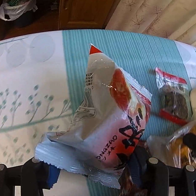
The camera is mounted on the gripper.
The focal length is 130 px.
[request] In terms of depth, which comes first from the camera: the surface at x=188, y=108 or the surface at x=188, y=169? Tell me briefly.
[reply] the surface at x=188, y=169
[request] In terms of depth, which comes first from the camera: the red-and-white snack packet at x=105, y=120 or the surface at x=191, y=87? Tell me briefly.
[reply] the red-and-white snack packet at x=105, y=120
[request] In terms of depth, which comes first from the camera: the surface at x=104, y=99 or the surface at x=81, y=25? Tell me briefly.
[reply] the surface at x=104, y=99
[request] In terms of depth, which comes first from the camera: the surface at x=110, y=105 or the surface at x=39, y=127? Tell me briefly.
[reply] the surface at x=110, y=105
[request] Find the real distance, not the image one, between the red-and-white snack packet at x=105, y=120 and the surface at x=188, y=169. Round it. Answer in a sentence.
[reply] I'd say 3 inches.
